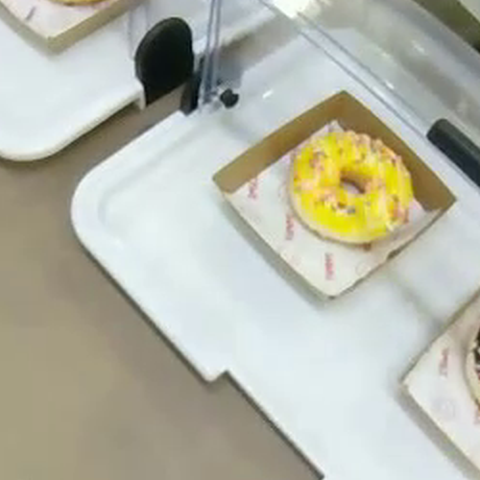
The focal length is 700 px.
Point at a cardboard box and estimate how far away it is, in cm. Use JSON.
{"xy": [340, 108], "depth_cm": 54.4}
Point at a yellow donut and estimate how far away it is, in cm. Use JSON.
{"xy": [352, 192], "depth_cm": 52.1}
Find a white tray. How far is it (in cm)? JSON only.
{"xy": [323, 365], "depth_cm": 48.8}
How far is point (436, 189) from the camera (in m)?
0.515
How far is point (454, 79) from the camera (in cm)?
37.3
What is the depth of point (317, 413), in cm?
47.6
